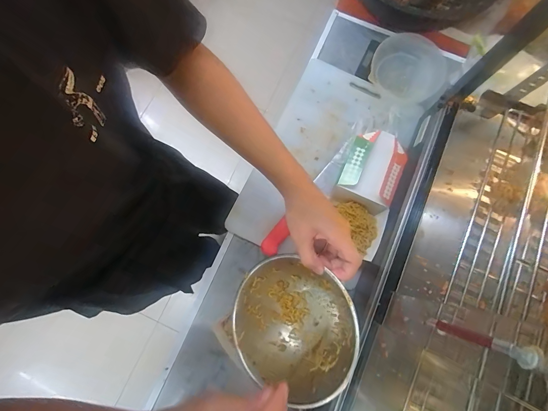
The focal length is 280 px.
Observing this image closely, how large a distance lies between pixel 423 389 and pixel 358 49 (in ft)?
2.27

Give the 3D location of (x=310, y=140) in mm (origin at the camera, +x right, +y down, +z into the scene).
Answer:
(78, -142, 618)

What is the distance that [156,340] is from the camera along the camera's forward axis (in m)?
1.26

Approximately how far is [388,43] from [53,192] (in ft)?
2.32

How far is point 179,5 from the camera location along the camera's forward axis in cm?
30.5

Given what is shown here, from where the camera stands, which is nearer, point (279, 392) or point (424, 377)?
point (279, 392)

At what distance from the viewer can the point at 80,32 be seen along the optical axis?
24.0 cm

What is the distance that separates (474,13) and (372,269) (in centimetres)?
61.7

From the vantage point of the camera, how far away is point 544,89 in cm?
48.2

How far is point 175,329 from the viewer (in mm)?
1329

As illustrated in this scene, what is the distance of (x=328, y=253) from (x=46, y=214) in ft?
1.06

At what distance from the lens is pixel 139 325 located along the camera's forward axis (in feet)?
4.24

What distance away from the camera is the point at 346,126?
620mm

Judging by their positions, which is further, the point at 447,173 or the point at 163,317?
the point at 163,317

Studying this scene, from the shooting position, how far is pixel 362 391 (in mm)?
451

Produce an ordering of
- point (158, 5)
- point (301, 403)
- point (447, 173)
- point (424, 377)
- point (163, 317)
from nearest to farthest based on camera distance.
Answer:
point (158, 5), point (301, 403), point (424, 377), point (447, 173), point (163, 317)

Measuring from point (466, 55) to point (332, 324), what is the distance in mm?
704

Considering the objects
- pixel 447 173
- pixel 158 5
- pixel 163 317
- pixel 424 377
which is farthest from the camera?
pixel 163 317

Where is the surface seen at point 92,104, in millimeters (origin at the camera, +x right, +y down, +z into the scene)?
(-184, -103, 289)

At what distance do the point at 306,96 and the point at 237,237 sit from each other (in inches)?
13.67

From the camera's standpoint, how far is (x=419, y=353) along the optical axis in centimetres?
44.1

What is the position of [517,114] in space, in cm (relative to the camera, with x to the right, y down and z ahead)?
(39.5, -14.7, 46.1)

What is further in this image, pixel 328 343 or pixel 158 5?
pixel 328 343
